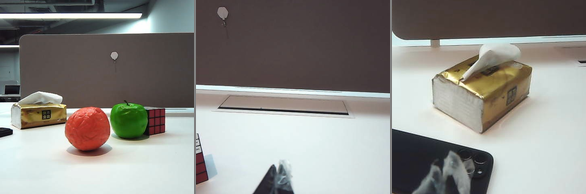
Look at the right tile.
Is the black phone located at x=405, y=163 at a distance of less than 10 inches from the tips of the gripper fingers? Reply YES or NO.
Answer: YES
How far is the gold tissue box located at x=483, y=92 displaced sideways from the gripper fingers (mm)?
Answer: 29 millimeters to the right
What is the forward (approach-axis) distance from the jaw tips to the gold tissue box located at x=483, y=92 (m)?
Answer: 0.212 meters
